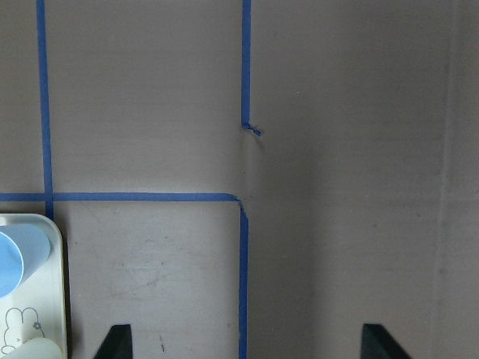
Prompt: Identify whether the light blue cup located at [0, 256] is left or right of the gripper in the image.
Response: left

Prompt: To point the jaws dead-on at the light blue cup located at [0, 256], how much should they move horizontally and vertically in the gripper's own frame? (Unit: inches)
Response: left: 10.9 inches and down: 1.8 inches

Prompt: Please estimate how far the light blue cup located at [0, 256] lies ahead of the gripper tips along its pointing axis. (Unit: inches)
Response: about 11.2 inches

